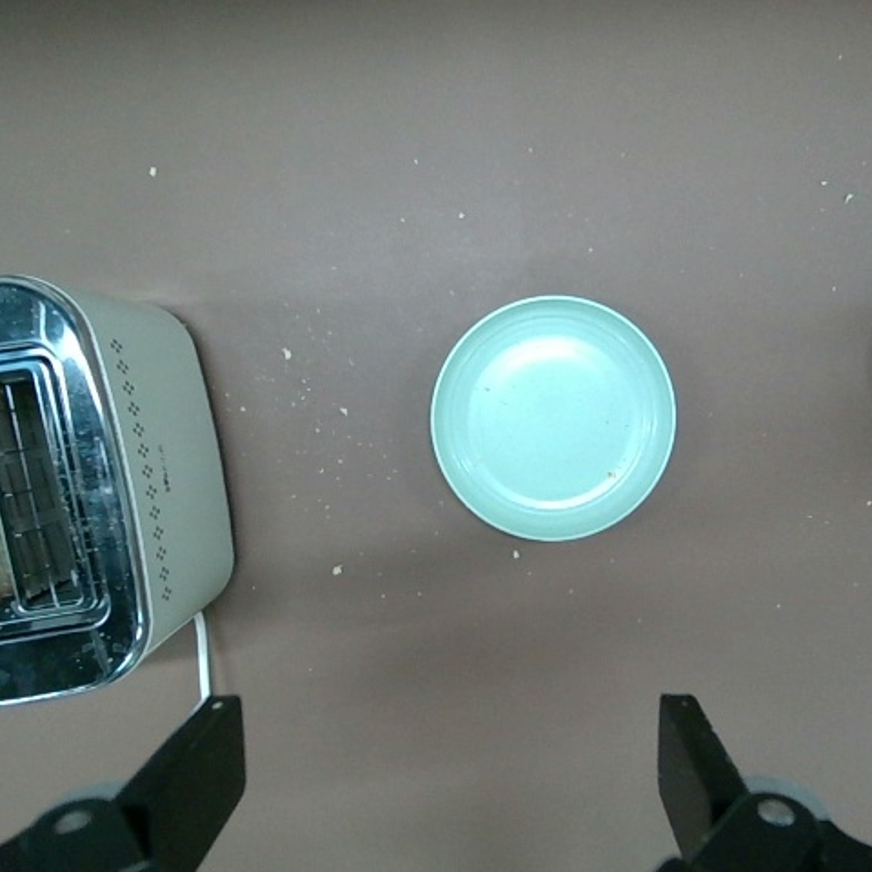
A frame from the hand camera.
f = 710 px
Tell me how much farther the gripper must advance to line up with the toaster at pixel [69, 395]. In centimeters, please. 24 cm from the fingertips.
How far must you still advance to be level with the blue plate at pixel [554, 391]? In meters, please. 0.43 m or so.
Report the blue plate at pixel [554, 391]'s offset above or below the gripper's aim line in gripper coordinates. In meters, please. It's 0.07 m up in the gripper's frame.
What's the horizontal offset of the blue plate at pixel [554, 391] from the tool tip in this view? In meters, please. 0.06 m right, approximately.
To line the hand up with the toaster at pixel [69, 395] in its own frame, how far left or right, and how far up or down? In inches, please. It's 9 in left and 3 in up in the gripper's frame.
